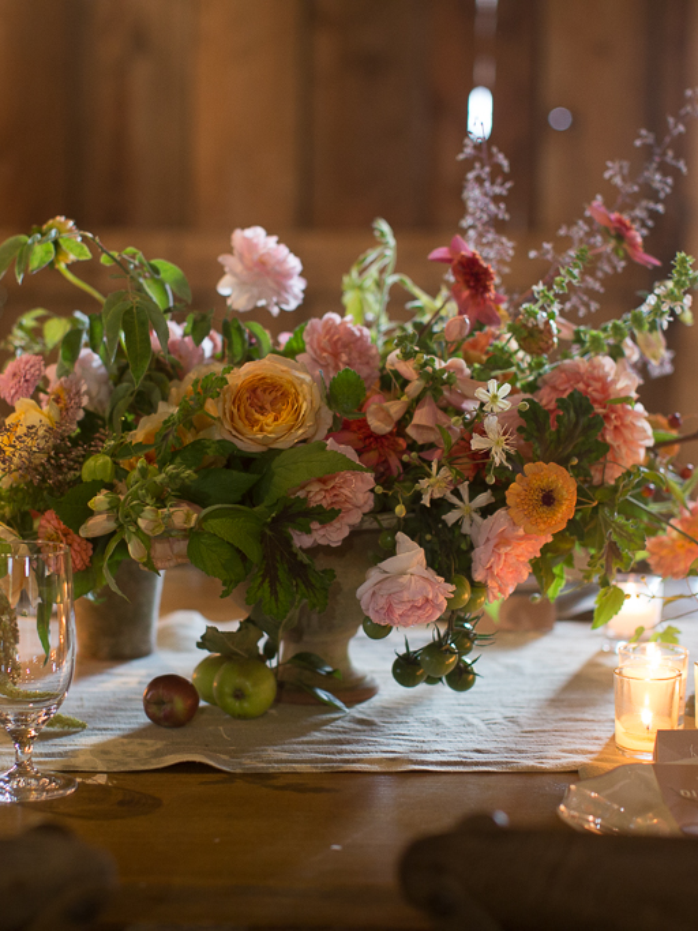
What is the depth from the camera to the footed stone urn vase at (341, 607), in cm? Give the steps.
Edges: (351, 531), (349, 704)
True span across the line of sight ~ 16.5 cm
Apparent span = sqrt((351 - 349)**2 + (704 - 531)**2) = 173 px
Focal length ~ 1120 px
Distance from the camera = focal length * true span / apparent span = 1120 * 16.5 / 173 = 106.8 cm
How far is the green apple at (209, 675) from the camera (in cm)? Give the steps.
Edges: (215, 653), (203, 701)
True span across the line of sight ~ 4.6 cm
Apparent span = sqrt((215 - 203)**2 + (701 - 653)**2) = 49 px
Distance from the camera = focal length * true span / apparent span = 1120 * 4.6 / 49 = 105.1 cm
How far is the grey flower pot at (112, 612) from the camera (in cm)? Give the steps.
Edges: (127, 557), (127, 659)
True span across the line of sight ~ 11.1 cm
Apparent span = 659 - 557 = 102 px
Distance from the camera = focal length * true span / apparent span = 1120 * 11.1 / 102 = 121.9 cm
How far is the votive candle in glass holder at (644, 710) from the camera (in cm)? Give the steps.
Edges: (646, 662), (646, 759)
True span across the line of sight ~ 8.2 cm
Apparent span = 759 - 662 = 97 px
Distance from the camera = focal length * true span / apparent span = 1120 * 8.2 / 97 = 94.7 cm
